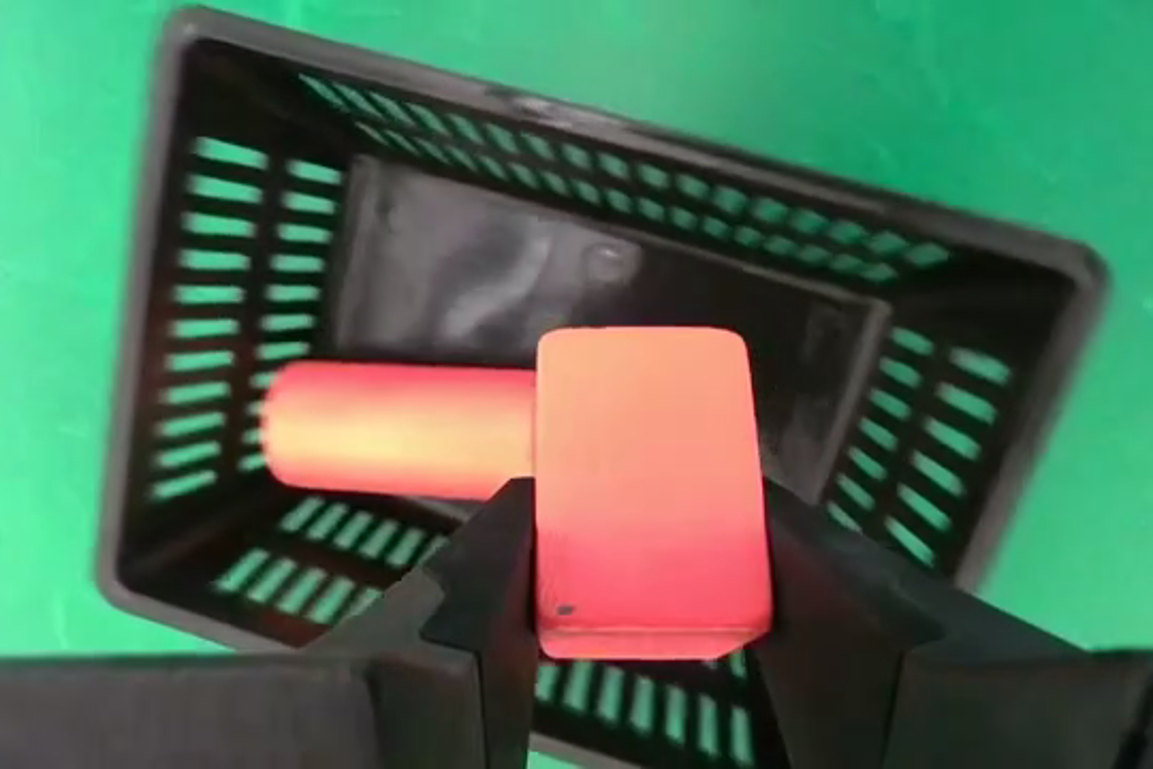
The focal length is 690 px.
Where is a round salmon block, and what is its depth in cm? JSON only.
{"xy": [391, 428], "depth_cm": 17.6}
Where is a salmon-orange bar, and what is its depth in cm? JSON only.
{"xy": [650, 490], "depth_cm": 8.8}
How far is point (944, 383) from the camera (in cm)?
15.4
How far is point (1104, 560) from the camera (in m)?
0.192
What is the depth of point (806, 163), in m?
0.178
